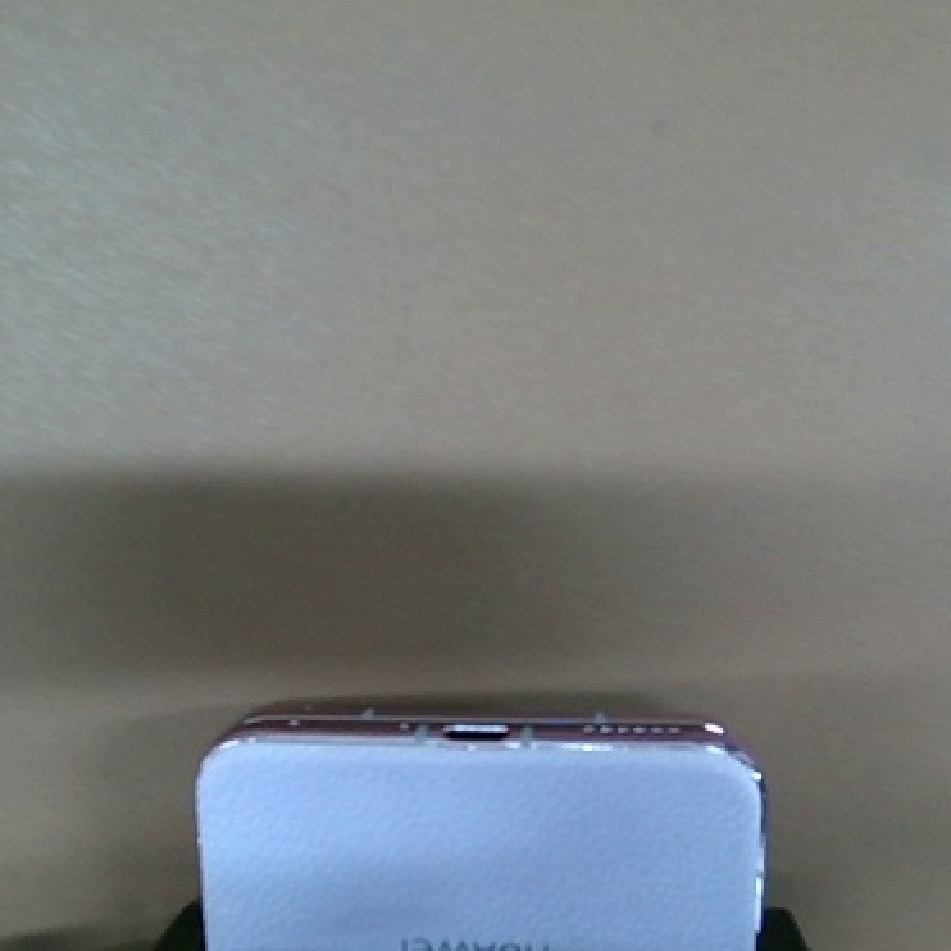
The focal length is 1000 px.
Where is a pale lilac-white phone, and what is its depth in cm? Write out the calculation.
Location: (480, 926)
Endpoints: (206, 940), (754, 940)
Size in pixels = 754 - 206 = 548 px
Real size ~ 7.3 cm
Distance from the camera = focal length * real size / size in pixels = 1000 * 7.3 / 548 = 13.3 cm
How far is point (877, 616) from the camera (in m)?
0.172
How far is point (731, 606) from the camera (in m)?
0.164
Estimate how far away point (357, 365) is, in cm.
14.2
